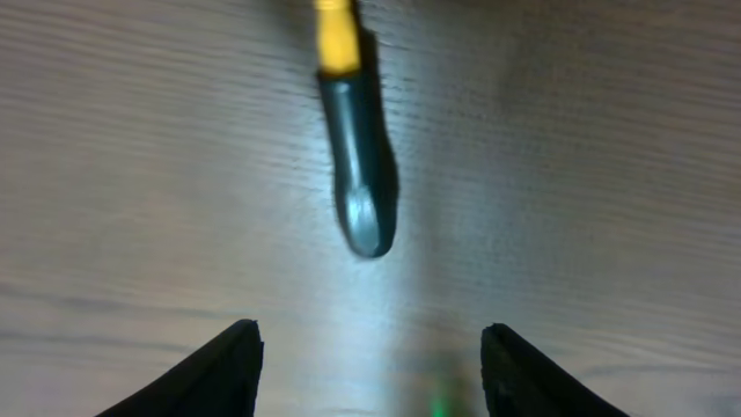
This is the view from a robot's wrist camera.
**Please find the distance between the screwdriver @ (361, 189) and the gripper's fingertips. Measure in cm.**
Approx. 5.3 cm

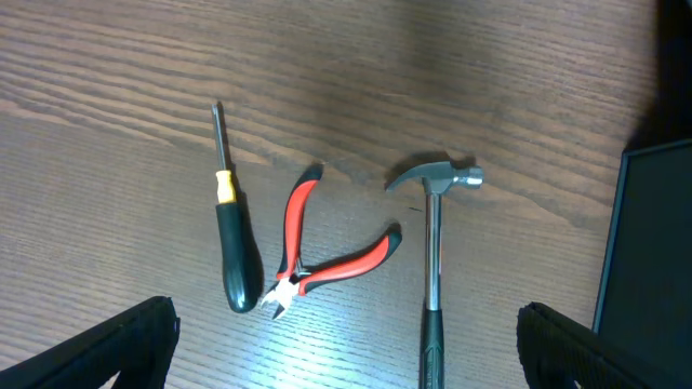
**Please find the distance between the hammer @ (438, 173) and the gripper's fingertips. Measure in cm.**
Approx. 16.9 cm

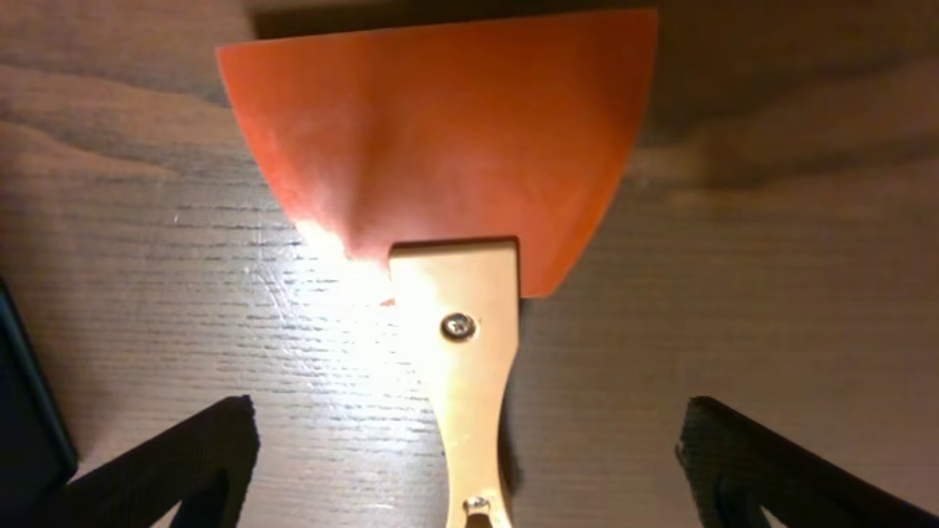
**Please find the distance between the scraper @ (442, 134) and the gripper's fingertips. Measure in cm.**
Approx. 6.6 cm

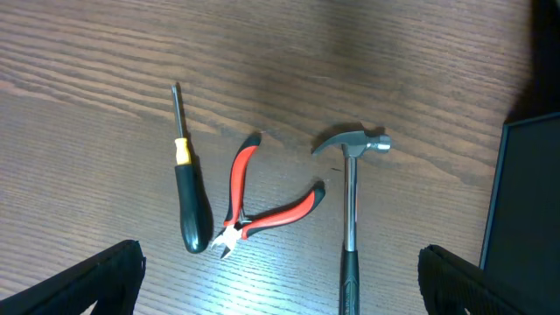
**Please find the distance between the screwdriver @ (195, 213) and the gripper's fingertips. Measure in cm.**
Approx. 16.2 cm

